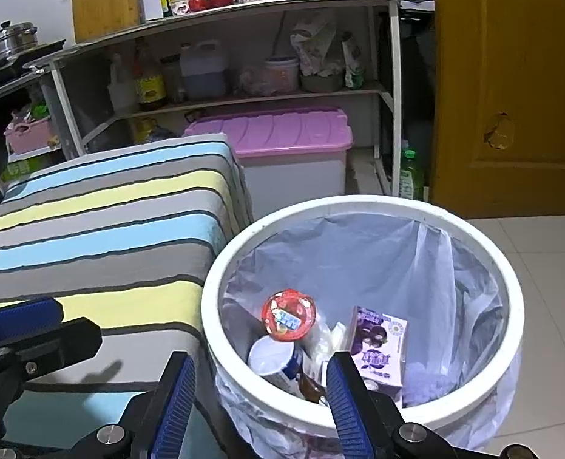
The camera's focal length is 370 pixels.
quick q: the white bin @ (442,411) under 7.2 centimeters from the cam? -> no
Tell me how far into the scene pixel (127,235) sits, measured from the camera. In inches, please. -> From the lens, pixel (127,235) is about 14.2 inches away.
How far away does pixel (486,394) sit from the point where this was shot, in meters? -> Measured from the camera, pixel (486,394) is 0.177 meters away.
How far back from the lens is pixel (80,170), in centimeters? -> From the viewpoint of this photo, pixel (80,170) is 53.3 centimeters away.
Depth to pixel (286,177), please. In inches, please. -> Pixel (286,177) sits 41.2 inches from the camera.
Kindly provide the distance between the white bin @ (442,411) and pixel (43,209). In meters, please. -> The Euclidean distance from the white bin @ (442,411) to pixel (43,209) measures 0.522 meters.
